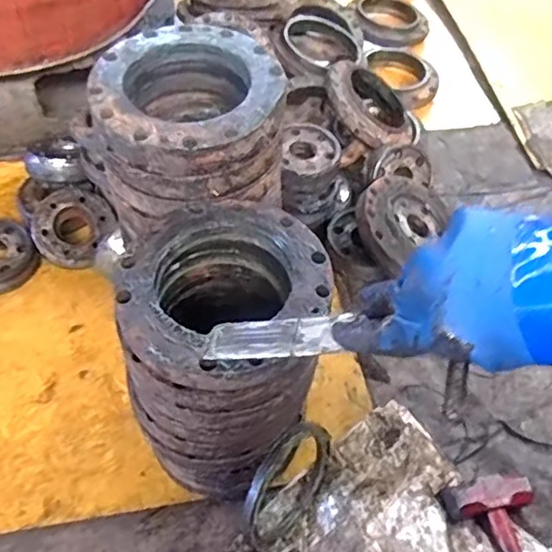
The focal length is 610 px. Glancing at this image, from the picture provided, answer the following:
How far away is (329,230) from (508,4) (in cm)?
94.9

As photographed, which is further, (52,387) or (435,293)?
(52,387)

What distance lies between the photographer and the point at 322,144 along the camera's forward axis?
1.01 metres

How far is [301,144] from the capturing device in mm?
1011

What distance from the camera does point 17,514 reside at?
2.482 ft

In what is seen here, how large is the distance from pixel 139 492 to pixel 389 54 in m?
1.01

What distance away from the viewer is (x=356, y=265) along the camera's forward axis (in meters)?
0.98

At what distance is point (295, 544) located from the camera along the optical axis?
751 millimetres

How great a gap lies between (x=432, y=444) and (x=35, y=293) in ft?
2.08

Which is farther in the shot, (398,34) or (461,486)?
(398,34)

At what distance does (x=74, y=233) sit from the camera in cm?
101.0

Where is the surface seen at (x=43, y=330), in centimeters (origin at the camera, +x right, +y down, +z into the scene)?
(-34.7, 8.2, 91.3)

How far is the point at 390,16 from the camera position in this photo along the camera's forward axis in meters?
1.47

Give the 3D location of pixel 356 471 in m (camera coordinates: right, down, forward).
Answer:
(0.103, 0.248, 0.778)

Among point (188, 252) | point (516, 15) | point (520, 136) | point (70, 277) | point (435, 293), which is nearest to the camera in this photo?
point (435, 293)

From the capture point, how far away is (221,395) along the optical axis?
1.775 feet

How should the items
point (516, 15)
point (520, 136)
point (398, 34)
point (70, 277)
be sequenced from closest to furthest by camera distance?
point (70, 277), point (520, 136), point (398, 34), point (516, 15)

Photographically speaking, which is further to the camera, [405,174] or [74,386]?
[405,174]

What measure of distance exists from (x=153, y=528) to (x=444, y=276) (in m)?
0.57

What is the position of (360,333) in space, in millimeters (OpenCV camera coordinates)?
(55, 37, 395)

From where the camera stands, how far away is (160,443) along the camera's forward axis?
0.66 meters

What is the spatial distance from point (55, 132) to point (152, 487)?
2.178ft

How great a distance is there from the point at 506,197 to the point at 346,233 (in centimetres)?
34.0
